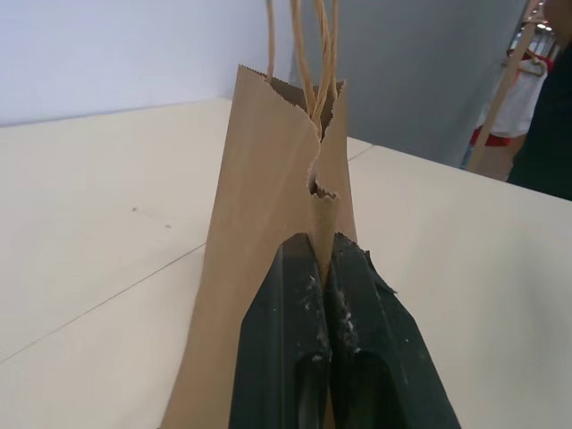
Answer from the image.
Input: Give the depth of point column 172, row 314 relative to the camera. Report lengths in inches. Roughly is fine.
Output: Somewhere near 9 inches.
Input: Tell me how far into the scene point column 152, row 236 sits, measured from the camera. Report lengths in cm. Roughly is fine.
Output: Maybe 31 centimetres.
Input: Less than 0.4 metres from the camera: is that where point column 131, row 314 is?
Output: yes
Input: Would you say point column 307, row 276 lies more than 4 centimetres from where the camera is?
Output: yes
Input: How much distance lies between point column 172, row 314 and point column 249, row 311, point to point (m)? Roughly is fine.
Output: It's about 0.19 metres.
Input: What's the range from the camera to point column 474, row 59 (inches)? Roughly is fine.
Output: Roughly 33 inches.
